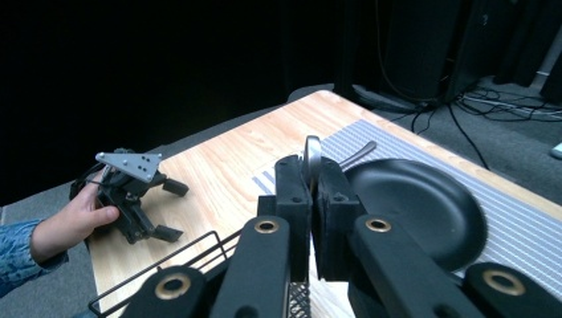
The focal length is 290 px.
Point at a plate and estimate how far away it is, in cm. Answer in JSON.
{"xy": [423, 204], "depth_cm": 43.0}
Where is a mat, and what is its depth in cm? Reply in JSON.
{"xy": [530, 239], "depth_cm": 38.2}
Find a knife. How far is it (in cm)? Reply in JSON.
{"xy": [358, 154], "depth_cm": 53.3}
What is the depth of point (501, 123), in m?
1.557
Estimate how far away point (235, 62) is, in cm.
133.1
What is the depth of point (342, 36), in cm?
156.0
